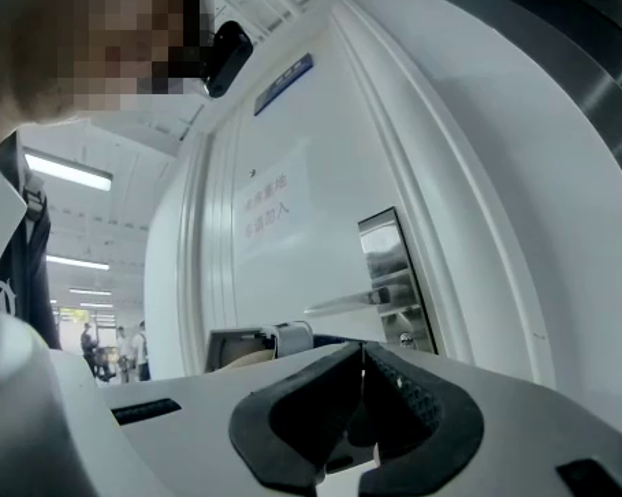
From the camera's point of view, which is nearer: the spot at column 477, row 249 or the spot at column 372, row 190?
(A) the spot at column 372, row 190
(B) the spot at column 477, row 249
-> (B)
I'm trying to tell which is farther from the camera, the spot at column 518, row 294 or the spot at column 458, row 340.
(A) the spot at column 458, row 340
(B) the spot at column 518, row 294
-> (A)
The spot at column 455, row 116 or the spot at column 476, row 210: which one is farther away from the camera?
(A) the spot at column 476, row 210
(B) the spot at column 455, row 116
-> (B)
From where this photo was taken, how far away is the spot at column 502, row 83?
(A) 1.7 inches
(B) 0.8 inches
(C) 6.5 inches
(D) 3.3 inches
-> (C)
